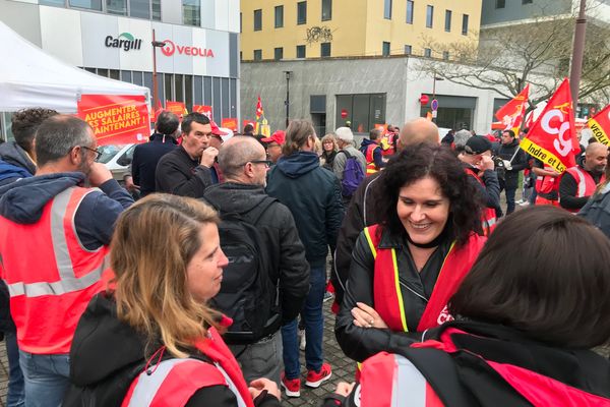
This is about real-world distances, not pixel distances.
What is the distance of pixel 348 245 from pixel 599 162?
12.1 feet

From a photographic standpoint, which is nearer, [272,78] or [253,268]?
[253,268]

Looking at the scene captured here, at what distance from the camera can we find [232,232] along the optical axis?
2492 millimetres

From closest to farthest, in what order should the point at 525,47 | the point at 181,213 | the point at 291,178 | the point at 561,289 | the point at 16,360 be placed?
the point at 561,289
the point at 181,213
the point at 16,360
the point at 291,178
the point at 525,47

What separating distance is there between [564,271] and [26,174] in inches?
125

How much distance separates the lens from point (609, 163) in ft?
11.5

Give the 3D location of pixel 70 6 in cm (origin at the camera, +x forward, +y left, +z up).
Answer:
(2091, 1063, 892)

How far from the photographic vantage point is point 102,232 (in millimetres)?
2268

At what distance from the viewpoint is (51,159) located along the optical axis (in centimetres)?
239

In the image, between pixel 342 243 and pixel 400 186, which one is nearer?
pixel 400 186

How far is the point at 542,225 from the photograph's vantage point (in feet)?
3.69

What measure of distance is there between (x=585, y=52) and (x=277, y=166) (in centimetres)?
1660

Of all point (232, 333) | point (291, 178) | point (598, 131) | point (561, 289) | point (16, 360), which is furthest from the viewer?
point (598, 131)

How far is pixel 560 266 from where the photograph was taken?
3.45 ft

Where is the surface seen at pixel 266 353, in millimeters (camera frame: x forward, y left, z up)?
(2646, 219, -861)

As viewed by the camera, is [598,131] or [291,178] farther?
[598,131]

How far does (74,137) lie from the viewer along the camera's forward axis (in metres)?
2.44

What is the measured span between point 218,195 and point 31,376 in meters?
1.33

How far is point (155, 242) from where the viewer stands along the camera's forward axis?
4.76 feet

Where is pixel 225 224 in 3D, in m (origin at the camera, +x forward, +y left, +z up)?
(2.52, 0.44, -0.11)

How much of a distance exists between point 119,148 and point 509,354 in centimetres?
1080

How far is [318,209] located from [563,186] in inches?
122

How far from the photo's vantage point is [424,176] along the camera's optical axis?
79.3 inches
